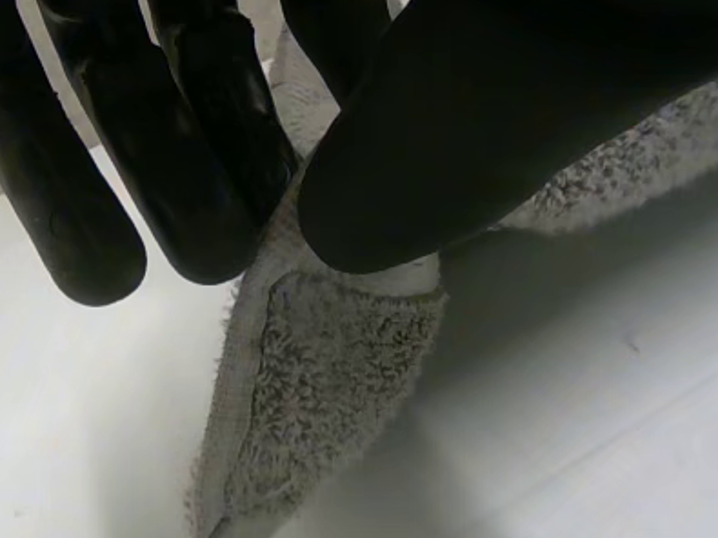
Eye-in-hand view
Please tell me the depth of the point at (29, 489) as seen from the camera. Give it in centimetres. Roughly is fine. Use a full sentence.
The point at (29, 489) is at a depth of 34 centimetres.
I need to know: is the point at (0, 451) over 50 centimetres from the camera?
No
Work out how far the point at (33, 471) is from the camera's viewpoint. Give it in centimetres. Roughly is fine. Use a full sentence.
Along the camera's viewing axis, the point at (33, 471) is 35 centimetres out.
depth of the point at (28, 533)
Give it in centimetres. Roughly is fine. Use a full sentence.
The z-distance from the camera to the point at (28, 533) is 31 centimetres.
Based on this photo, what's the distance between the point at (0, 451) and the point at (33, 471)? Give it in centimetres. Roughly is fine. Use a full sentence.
The distance of the point at (0, 451) from the point at (33, 471) is about 4 centimetres.
